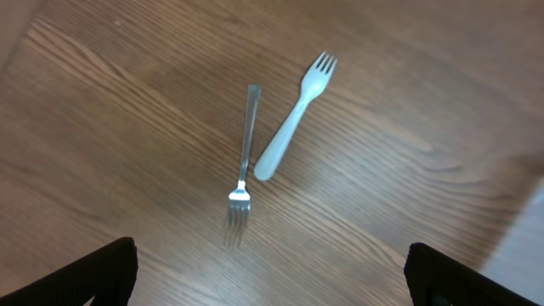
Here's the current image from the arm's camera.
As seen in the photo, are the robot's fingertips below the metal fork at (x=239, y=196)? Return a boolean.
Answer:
true
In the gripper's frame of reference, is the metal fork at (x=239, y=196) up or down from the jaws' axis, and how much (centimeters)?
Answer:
11.3 centimeters down
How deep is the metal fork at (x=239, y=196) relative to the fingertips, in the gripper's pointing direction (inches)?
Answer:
7.6 inches
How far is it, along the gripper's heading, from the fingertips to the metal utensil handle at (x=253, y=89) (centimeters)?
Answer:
24.2 centimeters
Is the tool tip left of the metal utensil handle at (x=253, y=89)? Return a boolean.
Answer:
false
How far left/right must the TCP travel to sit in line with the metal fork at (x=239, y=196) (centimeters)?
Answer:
3.9 centimeters left
